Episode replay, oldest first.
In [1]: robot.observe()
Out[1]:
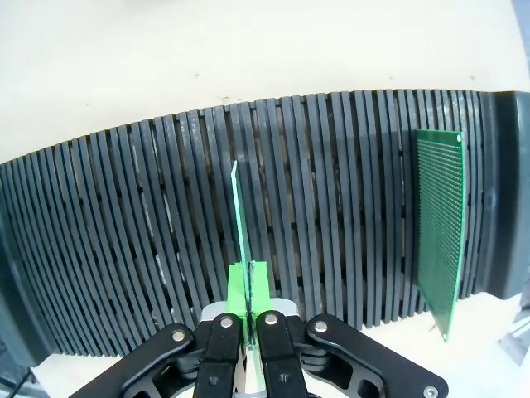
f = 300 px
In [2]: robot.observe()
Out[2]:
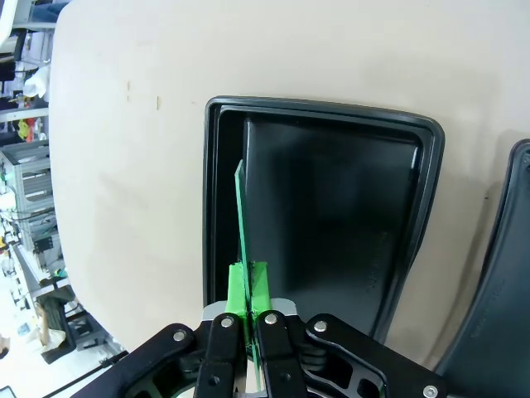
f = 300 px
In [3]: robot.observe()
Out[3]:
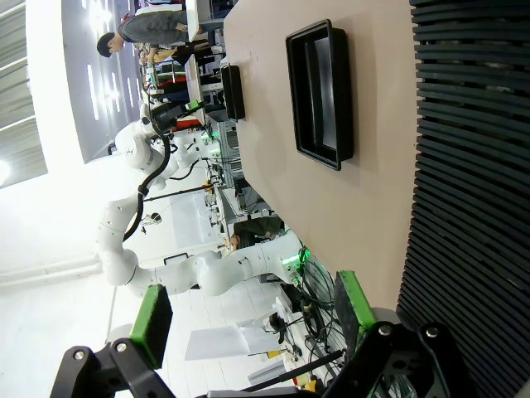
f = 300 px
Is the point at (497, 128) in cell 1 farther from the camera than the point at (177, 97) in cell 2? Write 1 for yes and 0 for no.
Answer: 0
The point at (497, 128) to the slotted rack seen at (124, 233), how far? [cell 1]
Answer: 0.293 m
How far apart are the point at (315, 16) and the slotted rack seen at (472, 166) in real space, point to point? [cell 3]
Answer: 0.320 m
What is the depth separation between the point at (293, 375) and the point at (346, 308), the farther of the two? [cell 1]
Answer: 0.142 m
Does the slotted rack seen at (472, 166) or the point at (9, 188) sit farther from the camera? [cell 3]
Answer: the point at (9, 188)
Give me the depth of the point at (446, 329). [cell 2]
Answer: 0.158 m
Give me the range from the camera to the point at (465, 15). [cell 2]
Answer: 0.114 m
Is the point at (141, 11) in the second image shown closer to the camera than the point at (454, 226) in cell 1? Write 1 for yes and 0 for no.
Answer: 0
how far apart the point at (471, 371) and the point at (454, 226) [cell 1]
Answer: 0.300 m
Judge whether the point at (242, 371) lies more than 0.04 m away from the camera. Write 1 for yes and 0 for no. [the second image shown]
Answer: 1
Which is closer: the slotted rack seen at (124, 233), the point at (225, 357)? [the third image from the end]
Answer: the point at (225, 357)
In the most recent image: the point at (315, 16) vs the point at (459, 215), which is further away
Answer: the point at (315, 16)
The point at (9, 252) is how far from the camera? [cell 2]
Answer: 1.635 m
